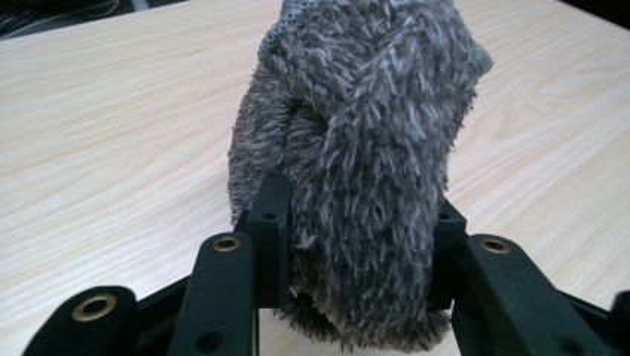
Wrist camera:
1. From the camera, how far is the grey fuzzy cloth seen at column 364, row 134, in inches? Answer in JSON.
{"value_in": 2.8}
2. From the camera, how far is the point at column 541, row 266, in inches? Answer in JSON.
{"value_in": 7.9}
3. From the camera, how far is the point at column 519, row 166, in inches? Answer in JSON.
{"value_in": 9.9}
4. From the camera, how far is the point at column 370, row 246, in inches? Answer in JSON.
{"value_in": 2.9}
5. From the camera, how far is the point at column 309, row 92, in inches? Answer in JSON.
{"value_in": 3.4}
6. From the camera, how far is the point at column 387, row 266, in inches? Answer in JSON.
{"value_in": 3.0}
